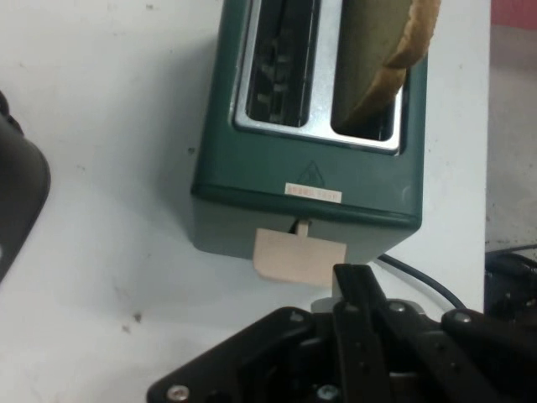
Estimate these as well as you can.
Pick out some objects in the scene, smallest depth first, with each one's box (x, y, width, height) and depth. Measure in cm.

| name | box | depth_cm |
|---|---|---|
| green toaster | [191, 0, 236, 264] | 27.0 |
| bread slice | [332, 0, 109, 134] | 28.1 |
| black plastic object | [0, 92, 50, 188] | 36.8 |

